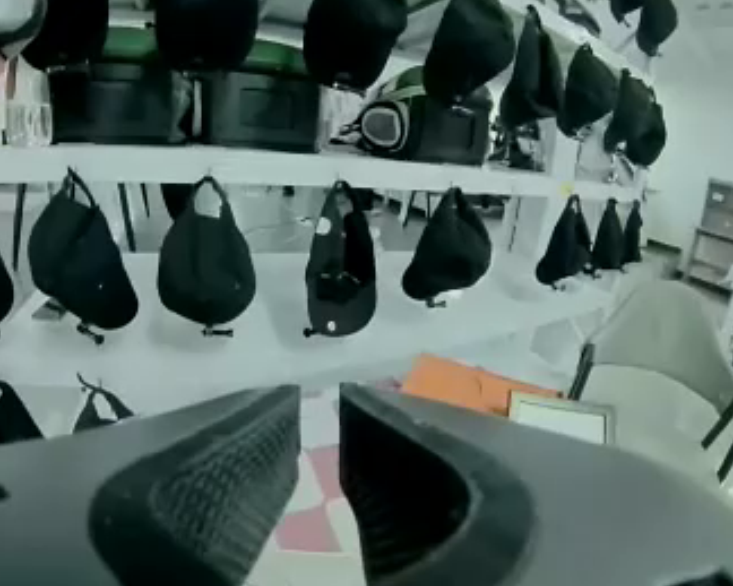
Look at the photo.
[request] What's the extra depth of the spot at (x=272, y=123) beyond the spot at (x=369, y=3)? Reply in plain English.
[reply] 27.4 cm farther.
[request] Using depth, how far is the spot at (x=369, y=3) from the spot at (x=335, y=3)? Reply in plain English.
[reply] I'd say 4.9 cm.
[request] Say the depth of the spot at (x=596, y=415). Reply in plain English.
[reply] Estimated at 42.6 cm.
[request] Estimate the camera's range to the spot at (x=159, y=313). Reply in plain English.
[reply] That's 68.2 cm.
